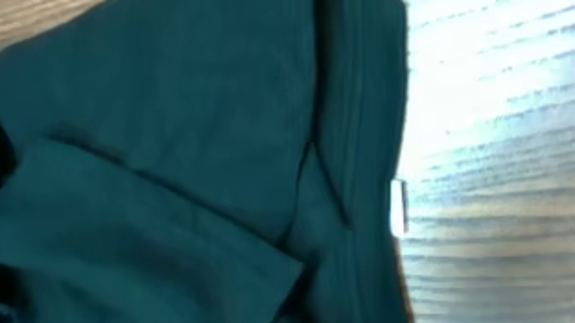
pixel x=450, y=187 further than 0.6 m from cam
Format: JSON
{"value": false}

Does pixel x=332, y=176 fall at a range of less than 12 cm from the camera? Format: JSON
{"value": false}

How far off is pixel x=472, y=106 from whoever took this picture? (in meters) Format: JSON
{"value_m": 0.268}

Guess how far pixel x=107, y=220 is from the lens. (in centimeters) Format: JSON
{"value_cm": 29.6}

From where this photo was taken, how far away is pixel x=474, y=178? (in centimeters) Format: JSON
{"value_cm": 27.0}

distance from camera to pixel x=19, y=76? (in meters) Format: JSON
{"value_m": 0.333}

